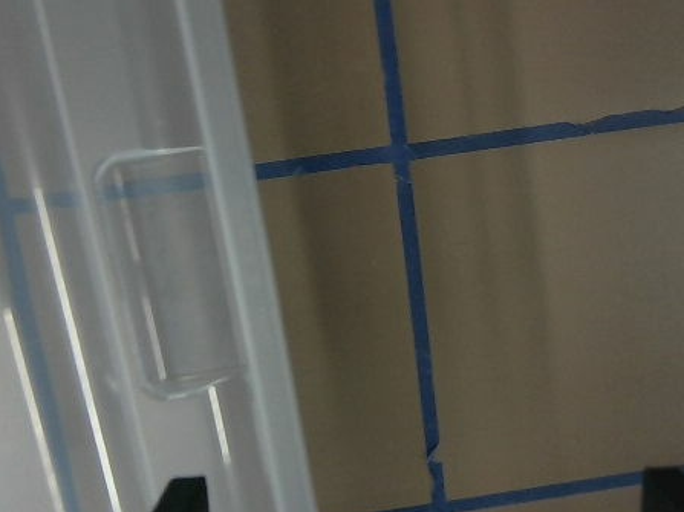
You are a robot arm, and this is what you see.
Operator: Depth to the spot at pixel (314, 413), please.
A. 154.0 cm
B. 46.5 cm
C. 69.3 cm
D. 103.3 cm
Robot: B
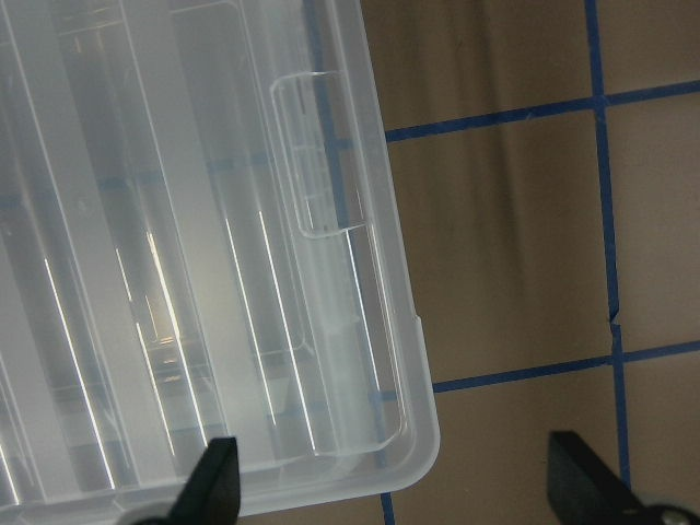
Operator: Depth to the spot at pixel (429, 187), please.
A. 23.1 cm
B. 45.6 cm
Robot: B
